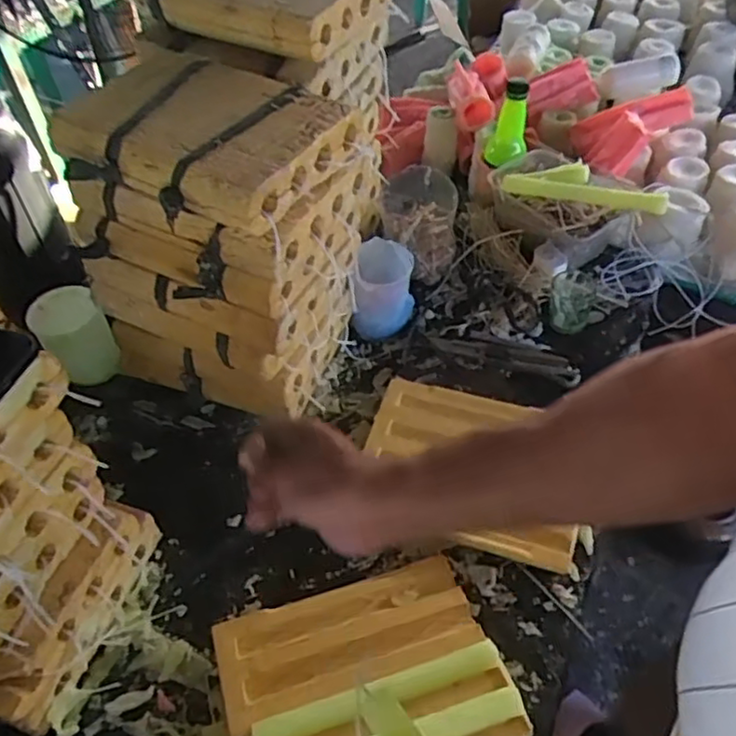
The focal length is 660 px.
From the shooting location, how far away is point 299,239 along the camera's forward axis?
53.9 cm

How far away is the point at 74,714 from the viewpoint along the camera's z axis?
545mm

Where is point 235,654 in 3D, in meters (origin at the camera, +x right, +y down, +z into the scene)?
(-0.111, 0.240, 0.551)

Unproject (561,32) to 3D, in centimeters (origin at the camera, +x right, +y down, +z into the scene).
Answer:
(34.6, -60.0, 117.6)

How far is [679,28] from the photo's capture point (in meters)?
1.229

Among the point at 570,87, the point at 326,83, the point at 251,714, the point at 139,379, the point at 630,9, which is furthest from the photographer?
the point at 630,9

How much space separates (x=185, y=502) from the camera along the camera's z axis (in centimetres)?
67.5

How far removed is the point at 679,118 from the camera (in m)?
0.930

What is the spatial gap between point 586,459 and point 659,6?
1254mm

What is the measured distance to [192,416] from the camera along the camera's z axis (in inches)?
29.34

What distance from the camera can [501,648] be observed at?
1.866 ft

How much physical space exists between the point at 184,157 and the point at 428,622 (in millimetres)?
429

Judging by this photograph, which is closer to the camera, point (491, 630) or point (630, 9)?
point (491, 630)

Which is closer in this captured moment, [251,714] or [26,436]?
[26,436]

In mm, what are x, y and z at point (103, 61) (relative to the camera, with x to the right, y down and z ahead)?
(-599, -697, 1493)

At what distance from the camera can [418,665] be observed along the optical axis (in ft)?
1.740

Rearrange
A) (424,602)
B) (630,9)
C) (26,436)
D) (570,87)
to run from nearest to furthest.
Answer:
(26,436)
(424,602)
(570,87)
(630,9)

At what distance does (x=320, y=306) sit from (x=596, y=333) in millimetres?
340

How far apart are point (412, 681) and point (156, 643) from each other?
22.9cm

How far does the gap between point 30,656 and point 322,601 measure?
23.1 centimetres

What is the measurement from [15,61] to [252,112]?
2433mm

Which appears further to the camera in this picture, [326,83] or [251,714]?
[326,83]

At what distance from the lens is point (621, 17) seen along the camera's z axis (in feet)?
4.085
